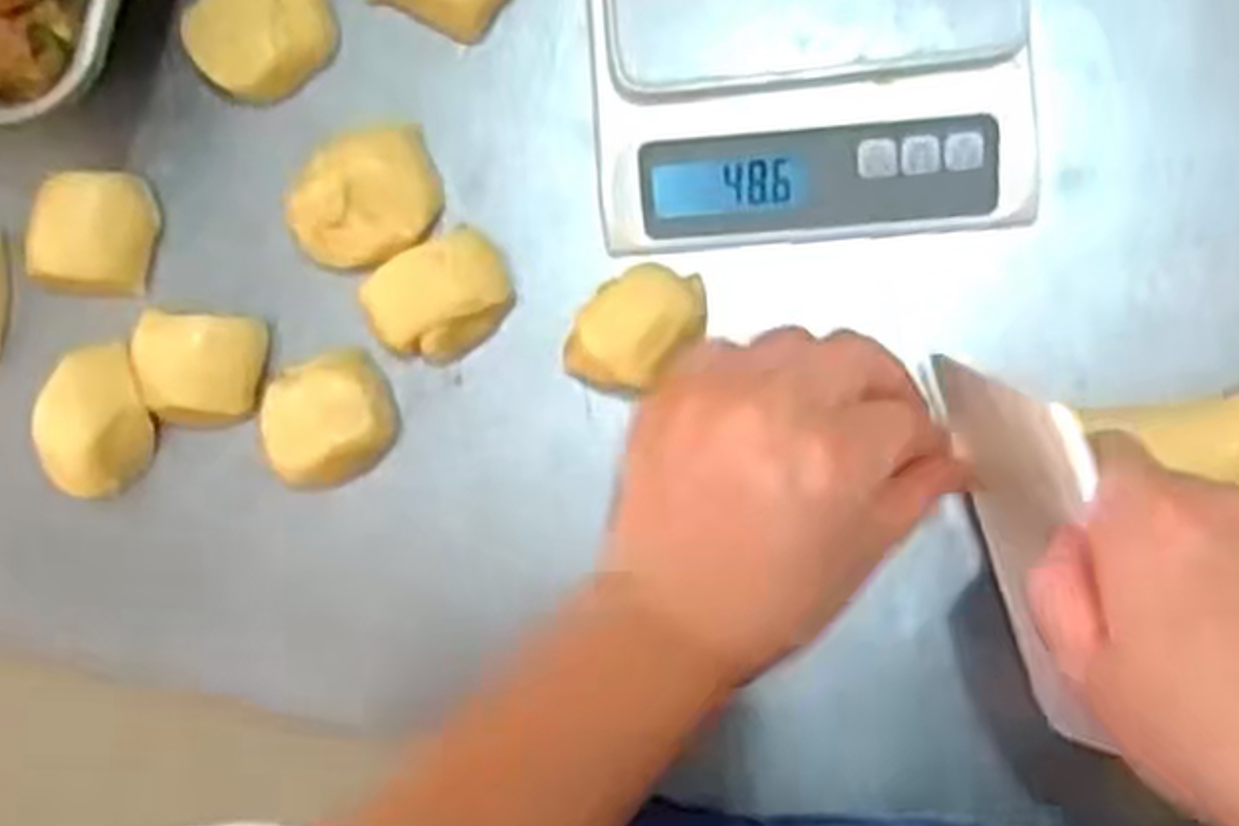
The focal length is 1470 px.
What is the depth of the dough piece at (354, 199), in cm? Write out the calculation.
Endpoints: (284, 198), (444, 198)
True size ≈ 5.7 cm
Size in the image = 444 − 284 = 160 px
Distance from the camera = focal length × true size / size in the image = 1470 × 5.7 / 160 = 52.4 cm
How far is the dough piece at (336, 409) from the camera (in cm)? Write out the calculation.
Endpoints: (257, 418), (399, 418)
True size ≈ 5.1 cm
Size in the image = 399 − 257 = 142 px
Distance from the camera = focal length × true size / size in the image = 1470 × 5.1 / 142 = 52.8 cm
